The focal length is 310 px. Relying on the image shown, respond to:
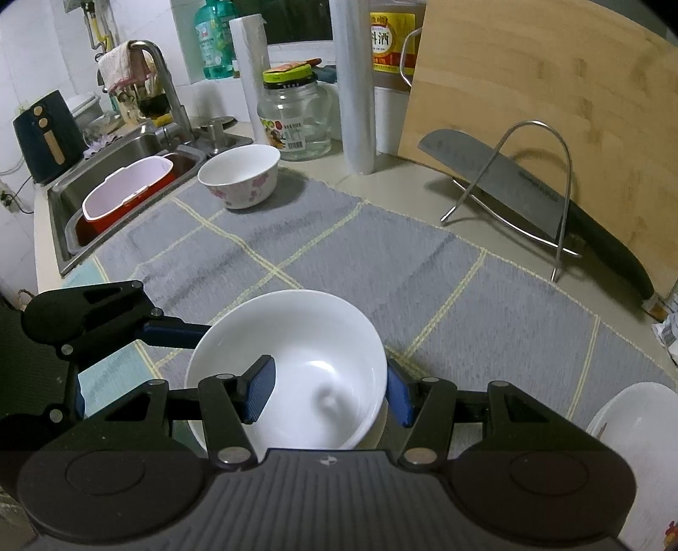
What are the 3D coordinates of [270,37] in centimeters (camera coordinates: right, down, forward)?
(-13.7, -59.7, 56.0)

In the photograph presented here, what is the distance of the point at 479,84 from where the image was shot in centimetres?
24.0

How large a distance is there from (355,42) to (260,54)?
8.23 inches

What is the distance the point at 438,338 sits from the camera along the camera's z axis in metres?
0.246

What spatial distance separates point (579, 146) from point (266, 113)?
1.325 ft

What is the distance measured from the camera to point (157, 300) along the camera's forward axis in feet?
0.995

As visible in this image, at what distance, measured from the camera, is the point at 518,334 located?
23.8cm

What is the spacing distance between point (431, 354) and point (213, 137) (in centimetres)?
53.9

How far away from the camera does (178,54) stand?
0.599m

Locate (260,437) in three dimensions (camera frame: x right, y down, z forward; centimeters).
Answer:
(-3.6, 7.8, 15.2)

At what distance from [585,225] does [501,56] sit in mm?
182

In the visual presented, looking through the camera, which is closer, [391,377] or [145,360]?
[391,377]

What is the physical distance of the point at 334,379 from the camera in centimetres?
16.8

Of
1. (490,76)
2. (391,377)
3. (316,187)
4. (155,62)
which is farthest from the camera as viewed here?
(155,62)

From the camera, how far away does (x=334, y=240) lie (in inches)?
13.09

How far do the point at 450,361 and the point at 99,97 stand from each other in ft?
5.295

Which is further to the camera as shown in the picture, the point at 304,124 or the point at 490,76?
the point at 304,124

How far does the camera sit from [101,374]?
0.249 m

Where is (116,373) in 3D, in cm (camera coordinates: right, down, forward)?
(-20.6, 8.2, 24.9)

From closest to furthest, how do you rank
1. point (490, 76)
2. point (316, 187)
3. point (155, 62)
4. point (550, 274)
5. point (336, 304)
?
point (336, 304) < point (490, 76) < point (550, 274) < point (316, 187) < point (155, 62)

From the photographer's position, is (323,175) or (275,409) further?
(323,175)

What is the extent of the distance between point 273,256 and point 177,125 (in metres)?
0.505

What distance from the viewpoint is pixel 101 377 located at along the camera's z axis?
0.246m
